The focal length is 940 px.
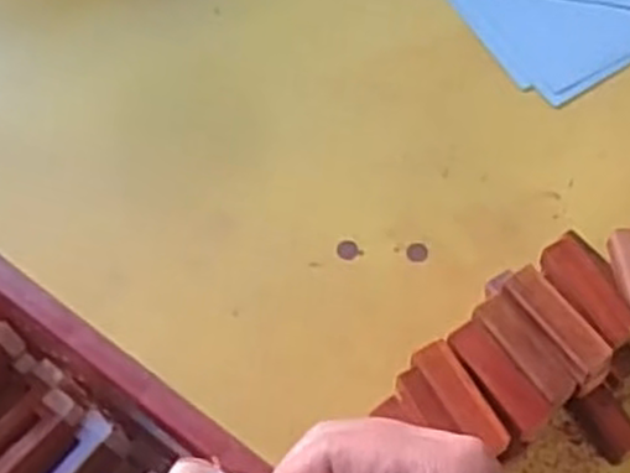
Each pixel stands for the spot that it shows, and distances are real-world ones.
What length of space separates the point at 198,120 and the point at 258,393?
0.23 m

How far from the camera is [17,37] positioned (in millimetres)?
787

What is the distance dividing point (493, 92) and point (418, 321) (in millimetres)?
207

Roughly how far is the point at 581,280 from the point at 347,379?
0.17m

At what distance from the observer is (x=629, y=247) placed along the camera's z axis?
23.30 inches

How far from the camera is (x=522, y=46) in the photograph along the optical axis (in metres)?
0.76

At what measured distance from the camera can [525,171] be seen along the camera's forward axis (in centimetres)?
70.2

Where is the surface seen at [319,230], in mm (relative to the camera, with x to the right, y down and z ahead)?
(5, -4, 690)

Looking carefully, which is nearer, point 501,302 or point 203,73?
point 501,302

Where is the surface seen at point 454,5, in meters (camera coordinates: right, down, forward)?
(0.117, -0.191, 0.782)

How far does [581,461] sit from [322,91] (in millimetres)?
345

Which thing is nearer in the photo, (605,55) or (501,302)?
(501,302)

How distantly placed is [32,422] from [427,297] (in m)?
0.27

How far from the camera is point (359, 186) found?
705mm

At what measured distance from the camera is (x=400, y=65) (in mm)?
756

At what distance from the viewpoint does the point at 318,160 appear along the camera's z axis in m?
0.72

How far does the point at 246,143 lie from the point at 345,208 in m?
0.10

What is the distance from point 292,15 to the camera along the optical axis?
30.81 inches

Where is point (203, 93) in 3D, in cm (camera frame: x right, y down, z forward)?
(-8.5, -11.1, 75.8)

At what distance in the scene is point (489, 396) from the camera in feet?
1.81
